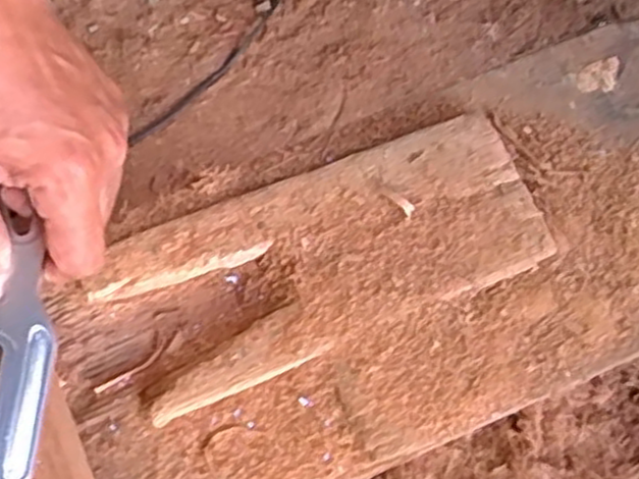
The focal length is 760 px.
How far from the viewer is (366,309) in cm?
42.8

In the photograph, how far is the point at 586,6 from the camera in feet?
4.37

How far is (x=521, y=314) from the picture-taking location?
43.2 cm

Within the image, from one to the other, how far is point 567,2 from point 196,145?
70.1 centimetres

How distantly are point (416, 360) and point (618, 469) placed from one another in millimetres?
683

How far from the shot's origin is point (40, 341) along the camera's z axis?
34.4 cm

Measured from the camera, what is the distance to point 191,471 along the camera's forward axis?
0.42m

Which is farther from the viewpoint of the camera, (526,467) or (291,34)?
(291,34)

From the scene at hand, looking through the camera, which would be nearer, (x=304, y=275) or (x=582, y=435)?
(x=304, y=275)

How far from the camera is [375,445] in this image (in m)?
0.41

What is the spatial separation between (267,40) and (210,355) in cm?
95.5

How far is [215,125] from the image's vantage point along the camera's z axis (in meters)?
1.24

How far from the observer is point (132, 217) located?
1.489 feet

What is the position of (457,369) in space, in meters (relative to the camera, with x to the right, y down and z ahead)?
(0.077, 0.073, 0.422)

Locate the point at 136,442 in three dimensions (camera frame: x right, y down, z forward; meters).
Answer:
(-0.101, 0.112, 0.421)

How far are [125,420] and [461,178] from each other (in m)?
0.24

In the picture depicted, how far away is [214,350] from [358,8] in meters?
1.02

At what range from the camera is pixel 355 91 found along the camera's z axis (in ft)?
4.11

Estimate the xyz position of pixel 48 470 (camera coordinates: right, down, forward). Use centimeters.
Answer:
(-12.1, 10.4, 34.6)

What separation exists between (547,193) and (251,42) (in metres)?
0.93

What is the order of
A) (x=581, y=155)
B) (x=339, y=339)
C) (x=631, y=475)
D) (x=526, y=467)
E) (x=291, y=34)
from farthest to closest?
1. (x=291, y=34)
2. (x=631, y=475)
3. (x=526, y=467)
4. (x=581, y=155)
5. (x=339, y=339)

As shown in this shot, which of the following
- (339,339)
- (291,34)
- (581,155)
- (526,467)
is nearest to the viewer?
(339,339)
